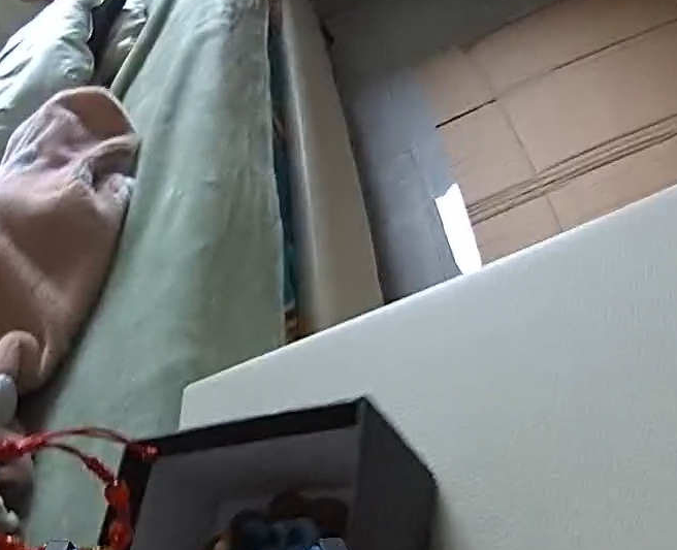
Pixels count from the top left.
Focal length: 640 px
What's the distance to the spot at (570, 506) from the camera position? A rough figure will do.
About 19 cm.

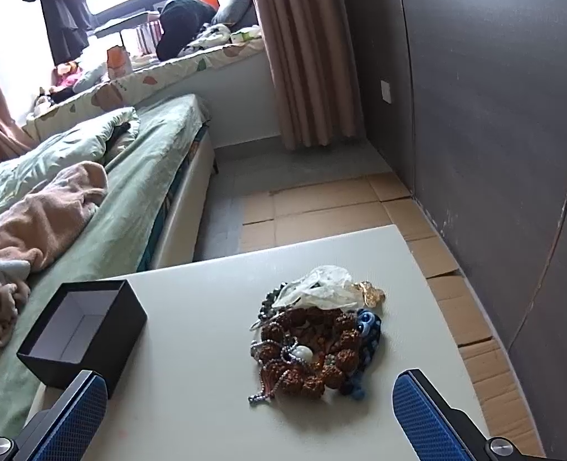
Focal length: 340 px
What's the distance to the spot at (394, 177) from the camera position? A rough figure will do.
About 143 cm.

